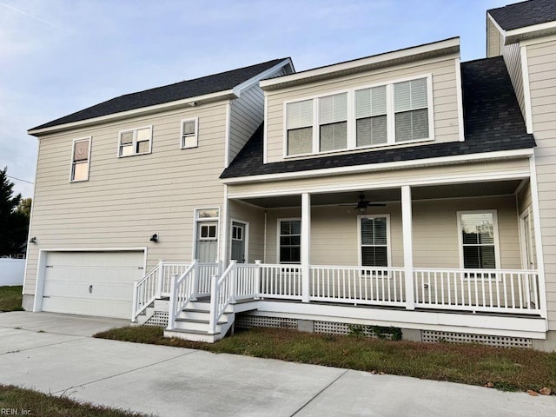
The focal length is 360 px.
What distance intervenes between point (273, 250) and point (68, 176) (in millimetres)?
7378

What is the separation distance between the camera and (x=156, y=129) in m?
10.7

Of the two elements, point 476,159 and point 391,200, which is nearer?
point 476,159

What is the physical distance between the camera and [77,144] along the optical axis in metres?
12.0

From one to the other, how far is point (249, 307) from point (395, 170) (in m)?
4.29

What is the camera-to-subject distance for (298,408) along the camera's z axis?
3.89 meters

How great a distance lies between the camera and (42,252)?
12.0 metres

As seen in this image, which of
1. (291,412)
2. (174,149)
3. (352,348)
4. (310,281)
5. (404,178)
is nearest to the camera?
(291,412)

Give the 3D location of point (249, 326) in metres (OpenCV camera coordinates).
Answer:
(-0.65, 2.72, 8.27)

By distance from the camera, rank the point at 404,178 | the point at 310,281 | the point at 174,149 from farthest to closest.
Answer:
the point at 174,149
the point at 310,281
the point at 404,178

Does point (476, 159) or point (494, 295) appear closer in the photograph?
point (476, 159)

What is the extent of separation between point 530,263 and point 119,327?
30.8 ft

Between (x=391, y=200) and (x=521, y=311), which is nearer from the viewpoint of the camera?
(x=521, y=311)

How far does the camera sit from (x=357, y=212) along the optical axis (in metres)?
9.51

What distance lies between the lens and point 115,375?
511 cm

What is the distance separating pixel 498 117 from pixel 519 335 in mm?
4209

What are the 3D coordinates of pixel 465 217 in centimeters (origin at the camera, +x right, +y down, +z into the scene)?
(439, 21, 840)

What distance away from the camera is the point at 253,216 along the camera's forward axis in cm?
1027

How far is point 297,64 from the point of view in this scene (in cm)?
1439

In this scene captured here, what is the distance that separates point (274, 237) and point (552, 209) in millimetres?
6537

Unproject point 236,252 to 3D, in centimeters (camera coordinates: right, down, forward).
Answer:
(-112, 119, 968)

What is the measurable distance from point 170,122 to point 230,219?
3642 mm

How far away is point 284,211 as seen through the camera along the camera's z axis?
10.5m
